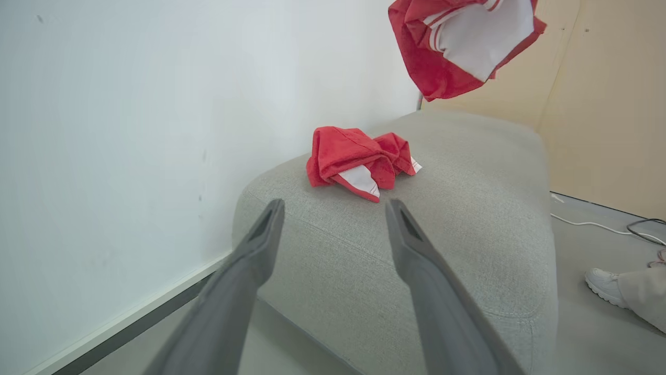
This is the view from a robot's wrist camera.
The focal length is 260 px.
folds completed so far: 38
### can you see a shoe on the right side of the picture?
yes, a pale one

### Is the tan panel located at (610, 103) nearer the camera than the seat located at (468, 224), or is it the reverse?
The seat, I think.

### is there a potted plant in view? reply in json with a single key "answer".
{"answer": "no"}

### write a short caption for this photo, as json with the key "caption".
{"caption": "a gripper facing a grey padded seat with crumpled red and white fabric on it"}

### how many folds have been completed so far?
38 folds have been completed so far.

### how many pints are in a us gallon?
there are 8 pints in a us gallon.

